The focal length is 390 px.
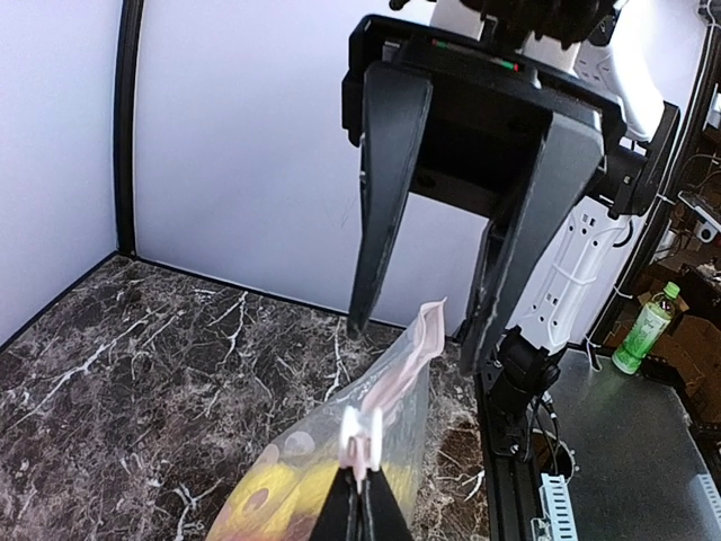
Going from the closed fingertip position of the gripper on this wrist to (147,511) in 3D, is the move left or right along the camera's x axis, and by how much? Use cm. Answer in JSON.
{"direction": "left", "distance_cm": 21.3}

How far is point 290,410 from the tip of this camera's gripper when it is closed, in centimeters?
40.8

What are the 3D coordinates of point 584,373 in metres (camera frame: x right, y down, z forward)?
(0.451, 0.196, 0.639)

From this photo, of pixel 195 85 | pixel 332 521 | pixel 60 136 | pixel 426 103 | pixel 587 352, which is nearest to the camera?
pixel 332 521

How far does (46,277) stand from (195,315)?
28.3 cm

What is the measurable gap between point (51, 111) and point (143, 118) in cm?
20.0

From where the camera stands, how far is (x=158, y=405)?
0.426 meters

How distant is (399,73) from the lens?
4.04 inches

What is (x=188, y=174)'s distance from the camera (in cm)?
66.4

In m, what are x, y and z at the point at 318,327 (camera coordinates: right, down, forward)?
(-0.054, 0.091, 0.632)

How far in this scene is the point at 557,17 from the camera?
0.073 m

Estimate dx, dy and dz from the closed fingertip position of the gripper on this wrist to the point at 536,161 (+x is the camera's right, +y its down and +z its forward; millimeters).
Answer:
(49, -85, 4)

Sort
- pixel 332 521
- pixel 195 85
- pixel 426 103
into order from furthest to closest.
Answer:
1. pixel 195 85
2. pixel 426 103
3. pixel 332 521

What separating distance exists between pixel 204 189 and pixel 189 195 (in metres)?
0.036

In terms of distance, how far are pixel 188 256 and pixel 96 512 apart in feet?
1.792

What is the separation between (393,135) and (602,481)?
0.589m

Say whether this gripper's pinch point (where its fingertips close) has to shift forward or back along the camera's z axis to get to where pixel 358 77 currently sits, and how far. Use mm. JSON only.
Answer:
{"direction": "forward", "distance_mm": 36}

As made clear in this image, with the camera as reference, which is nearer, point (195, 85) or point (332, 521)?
point (332, 521)

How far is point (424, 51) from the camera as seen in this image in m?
0.106

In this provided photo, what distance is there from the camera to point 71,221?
22.07 inches

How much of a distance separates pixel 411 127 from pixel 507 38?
6.4cm

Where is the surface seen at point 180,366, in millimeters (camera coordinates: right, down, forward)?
(-236, 131, 491)

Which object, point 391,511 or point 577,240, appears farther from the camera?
point 577,240

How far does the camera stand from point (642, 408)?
57.3 centimetres

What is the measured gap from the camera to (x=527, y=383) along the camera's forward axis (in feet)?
1.510

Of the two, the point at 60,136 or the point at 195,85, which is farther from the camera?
the point at 195,85

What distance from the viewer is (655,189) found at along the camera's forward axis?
1.059ft
